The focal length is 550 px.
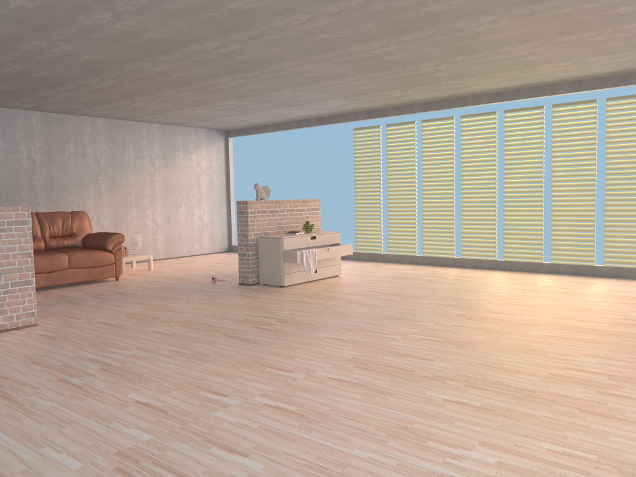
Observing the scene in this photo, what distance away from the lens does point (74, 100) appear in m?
7.54

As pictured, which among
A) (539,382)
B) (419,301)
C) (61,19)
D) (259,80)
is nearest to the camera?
(539,382)

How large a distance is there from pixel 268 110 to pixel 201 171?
2590mm

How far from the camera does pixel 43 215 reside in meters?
7.55

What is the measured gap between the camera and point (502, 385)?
309cm

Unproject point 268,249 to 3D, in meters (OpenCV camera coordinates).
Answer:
(-0.61, 0.13, 6.74)

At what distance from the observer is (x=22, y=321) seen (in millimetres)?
4758

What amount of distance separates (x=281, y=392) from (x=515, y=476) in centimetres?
135

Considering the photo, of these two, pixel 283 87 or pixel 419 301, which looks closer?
pixel 419 301

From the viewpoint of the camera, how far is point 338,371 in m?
3.40

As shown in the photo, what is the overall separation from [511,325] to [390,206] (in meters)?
4.58

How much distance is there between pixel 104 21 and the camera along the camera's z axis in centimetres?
426

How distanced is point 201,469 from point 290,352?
167cm

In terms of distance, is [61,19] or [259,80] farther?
[259,80]

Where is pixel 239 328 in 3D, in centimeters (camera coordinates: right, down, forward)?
(-66, 75, 460)

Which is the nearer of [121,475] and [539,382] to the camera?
[121,475]

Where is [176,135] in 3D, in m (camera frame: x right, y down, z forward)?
(-2.64, -1.93, 10.28)

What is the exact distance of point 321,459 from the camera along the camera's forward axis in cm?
226

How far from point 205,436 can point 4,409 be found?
3.93ft

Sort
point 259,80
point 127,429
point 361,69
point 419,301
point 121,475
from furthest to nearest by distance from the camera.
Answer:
point 259,80
point 361,69
point 419,301
point 127,429
point 121,475

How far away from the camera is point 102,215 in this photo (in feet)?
30.1

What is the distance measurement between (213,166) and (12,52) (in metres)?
5.95

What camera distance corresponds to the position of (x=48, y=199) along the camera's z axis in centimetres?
849
